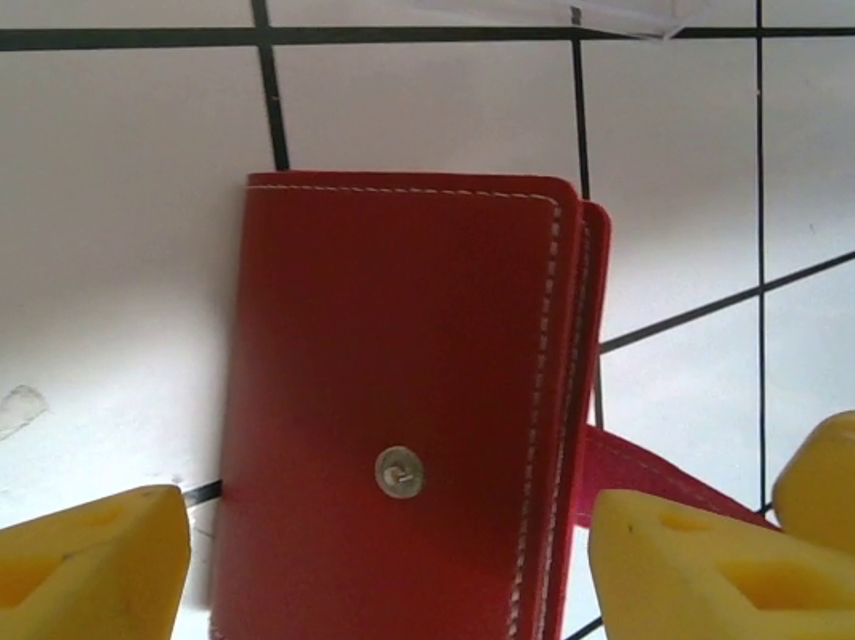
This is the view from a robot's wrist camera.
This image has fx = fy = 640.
(1) tcp to the card holder at column 392, row 445 along the approach axis, how far
(Unit: cm)
Solution: approximately 2.2 centimetres
